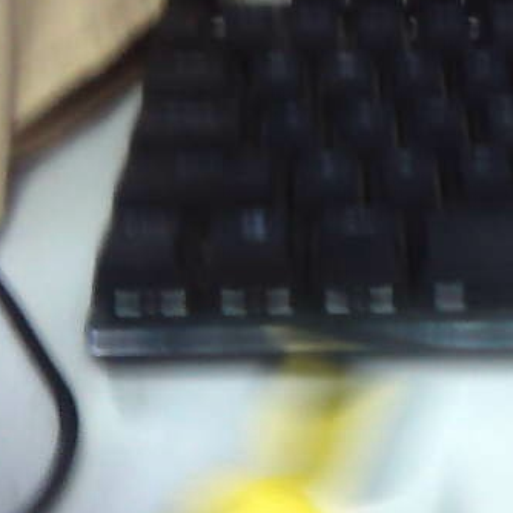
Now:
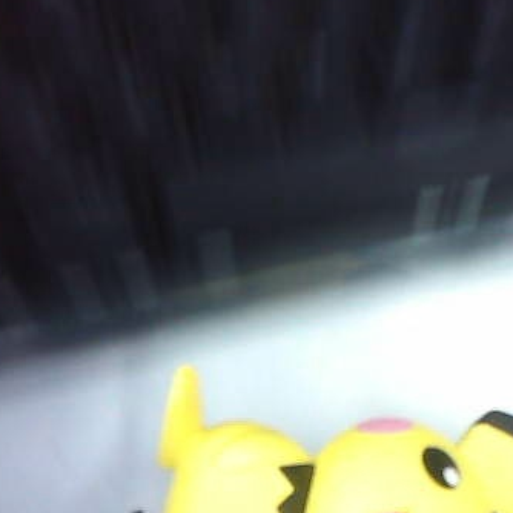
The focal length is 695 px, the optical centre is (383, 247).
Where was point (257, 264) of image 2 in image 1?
[477, 321]
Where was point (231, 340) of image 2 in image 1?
[433, 393]
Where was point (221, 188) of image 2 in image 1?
[462, 248]
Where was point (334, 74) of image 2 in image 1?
out of view
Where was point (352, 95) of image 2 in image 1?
out of view
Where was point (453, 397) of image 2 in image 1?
out of view
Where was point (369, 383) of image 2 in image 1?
out of view
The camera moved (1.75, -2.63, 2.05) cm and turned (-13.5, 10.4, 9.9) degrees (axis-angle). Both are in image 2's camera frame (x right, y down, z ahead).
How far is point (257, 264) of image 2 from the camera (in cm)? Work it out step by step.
Match in image 1: (477, 321)
Lens distortion: small
With the camera's turn undone = (477, 321) rotated by (13.5, -10.4, -9.9) degrees = (347, 151)
Disparity in y = 151 - 264 = -113 px
Pixels from centre = 151 - 247 = -96 px
Depth = (focal length · move down - pixels from centre · move ahead) / disparity = (695 · (-2.63) - (-96) · 2.05) / (-113) = (-1827.85 - (-196.8)) / (-113) = -1631.05 / (-113) = 14.4 cm
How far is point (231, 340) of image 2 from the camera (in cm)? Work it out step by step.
Match in image 1: (433, 393)
Lens distortion: small
With the camera's turn undone = (433, 393) rotated by (13.5, -10.4, -9.9) degrees = (317, 228)
Disparity in y = 228 - 340 = -112 px
Pixels from centre = 228 - 247 = -19 px
Depth = (focal length · move down - pixels from centre · move ahead) / disparity = (695 · (-2.63) - (-19) · 2.05) / (-112) = (-1827.85 - (-38.95)) / (-112) = -1788.9 / (-112) = 16.0 cm
